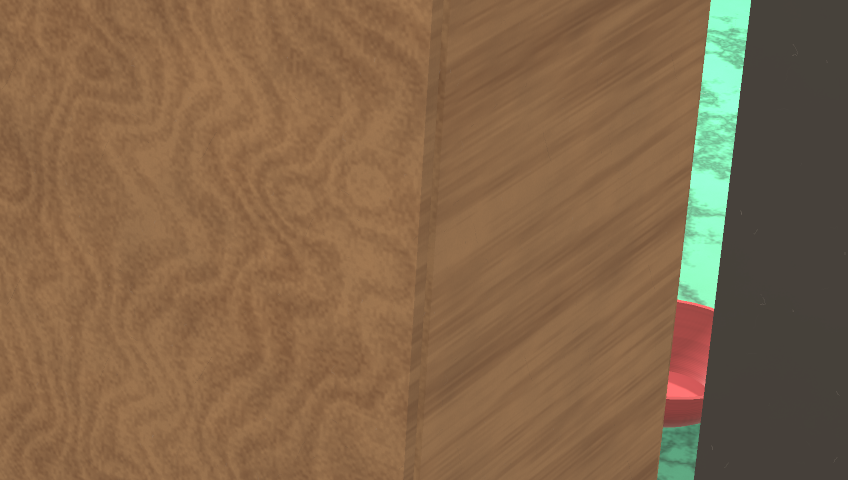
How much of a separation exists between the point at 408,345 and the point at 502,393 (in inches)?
3.84

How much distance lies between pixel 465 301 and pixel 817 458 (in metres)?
0.218

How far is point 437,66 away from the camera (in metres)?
1.182

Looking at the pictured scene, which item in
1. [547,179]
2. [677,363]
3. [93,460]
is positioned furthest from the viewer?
[677,363]

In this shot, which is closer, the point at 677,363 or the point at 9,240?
the point at 9,240

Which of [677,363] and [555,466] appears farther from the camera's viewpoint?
[677,363]

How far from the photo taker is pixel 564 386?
1.380m

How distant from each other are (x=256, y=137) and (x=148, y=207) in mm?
83

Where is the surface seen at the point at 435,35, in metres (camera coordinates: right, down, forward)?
(0.005, -0.086, 1.173)

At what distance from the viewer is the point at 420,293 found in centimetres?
123.2

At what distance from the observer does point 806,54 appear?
1.271 metres

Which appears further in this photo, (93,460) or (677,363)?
(677,363)

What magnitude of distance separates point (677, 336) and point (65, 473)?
0.429 metres

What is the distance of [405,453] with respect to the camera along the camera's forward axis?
1267mm

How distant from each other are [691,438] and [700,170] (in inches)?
13.73

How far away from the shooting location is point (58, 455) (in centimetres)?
140.4

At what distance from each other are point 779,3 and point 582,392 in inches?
9.59

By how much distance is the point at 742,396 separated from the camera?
1.359m

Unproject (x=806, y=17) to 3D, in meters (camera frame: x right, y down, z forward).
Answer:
(0.173, -0.101, 1.263)

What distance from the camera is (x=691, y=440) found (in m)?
1.604

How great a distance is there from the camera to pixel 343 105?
1211mm

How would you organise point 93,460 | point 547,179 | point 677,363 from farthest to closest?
point 677,363
point 93,460
point 547,179

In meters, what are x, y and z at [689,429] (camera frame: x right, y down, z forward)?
(0.153, 0.110, 1.615)
